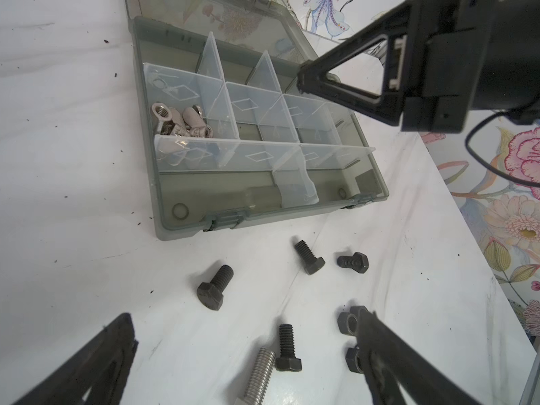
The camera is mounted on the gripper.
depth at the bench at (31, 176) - 15cm.
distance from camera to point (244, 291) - 22cm.
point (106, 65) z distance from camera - 21cm.
